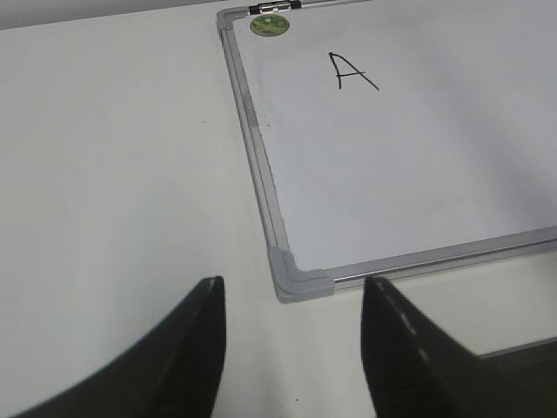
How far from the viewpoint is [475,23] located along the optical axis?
59.6cm

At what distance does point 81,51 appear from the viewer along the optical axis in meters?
0.584

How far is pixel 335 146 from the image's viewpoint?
46.1 centimetres

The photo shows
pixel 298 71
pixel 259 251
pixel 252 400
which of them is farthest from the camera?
pixel 298 71

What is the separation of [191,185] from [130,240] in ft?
0.269

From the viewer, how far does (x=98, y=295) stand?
0.371 meters

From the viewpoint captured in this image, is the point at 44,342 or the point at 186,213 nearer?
the point at 44,342

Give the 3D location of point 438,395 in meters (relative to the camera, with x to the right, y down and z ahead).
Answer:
(0.025, 0.031, 0.067)

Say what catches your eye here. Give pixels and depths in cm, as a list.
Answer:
- white table [114, 174]: 45.3 cm

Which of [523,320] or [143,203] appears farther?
[143,203]

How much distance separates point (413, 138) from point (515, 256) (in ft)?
0.512

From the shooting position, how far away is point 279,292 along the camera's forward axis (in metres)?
0.362

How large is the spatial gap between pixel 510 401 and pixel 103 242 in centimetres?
39.3

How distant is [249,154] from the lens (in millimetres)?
458

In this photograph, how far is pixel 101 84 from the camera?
54.3cm

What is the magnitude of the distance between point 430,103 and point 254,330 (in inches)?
12.91

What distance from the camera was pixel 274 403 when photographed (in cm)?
31.7

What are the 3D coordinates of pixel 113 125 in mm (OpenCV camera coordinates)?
(-191, -80, 497)
